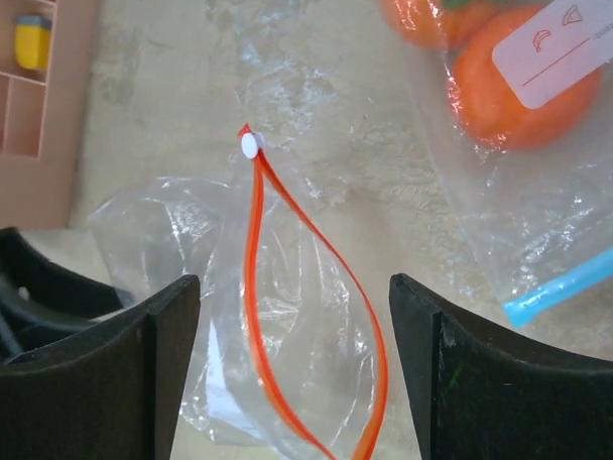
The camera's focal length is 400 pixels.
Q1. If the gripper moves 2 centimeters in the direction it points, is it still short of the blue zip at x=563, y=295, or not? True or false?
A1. True.

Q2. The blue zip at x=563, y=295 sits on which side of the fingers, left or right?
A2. Right.

